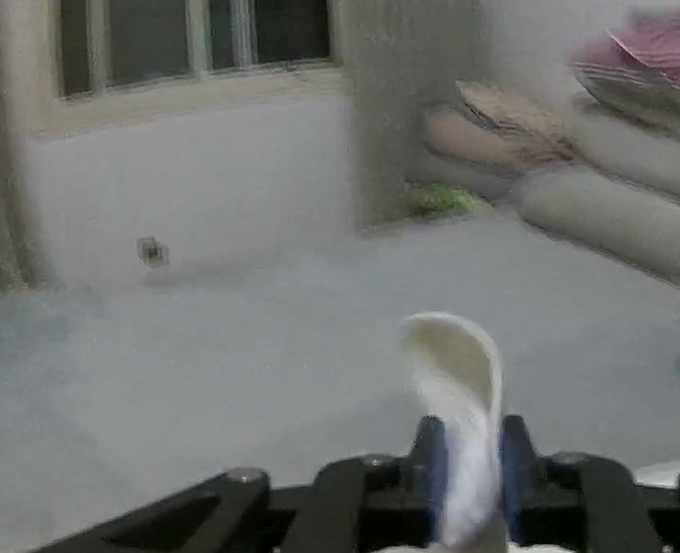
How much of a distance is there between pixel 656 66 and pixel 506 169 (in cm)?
100.8

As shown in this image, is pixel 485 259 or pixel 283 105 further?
pixel 283 105

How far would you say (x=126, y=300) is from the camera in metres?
1.305

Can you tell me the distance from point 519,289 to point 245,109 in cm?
181.4

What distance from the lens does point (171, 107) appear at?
246.0cm

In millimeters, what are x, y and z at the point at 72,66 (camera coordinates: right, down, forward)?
(-1215, -895, 2362)

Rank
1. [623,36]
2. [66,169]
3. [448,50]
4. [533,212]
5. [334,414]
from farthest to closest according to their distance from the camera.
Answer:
1. [448,50]
2. [66,169]
3. [533,212]
4. [623,36]
5. [334,414]

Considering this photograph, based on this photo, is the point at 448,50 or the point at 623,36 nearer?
the point at 623,36

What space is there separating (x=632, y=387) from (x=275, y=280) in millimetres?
826

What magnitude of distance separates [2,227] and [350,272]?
1.627 meters

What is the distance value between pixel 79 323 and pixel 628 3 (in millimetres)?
2029

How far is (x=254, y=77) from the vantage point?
2.557 m

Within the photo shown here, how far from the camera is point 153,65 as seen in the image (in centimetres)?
249.4

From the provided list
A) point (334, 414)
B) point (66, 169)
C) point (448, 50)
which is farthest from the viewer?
point (448, 50)

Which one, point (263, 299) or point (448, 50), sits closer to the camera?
point (263, 299)

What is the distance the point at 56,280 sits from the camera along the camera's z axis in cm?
238.5

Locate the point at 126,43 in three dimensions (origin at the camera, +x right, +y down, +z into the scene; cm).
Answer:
(-99.2, -101.0, 243.3)

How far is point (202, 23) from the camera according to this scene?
252.0 centimetres

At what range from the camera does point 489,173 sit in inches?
86.44

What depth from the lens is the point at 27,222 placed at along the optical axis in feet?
7.366

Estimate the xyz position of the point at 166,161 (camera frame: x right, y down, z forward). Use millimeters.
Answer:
(-751, -478, 2474)

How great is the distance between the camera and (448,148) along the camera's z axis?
240.5cm

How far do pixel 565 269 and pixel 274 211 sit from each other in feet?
5.633
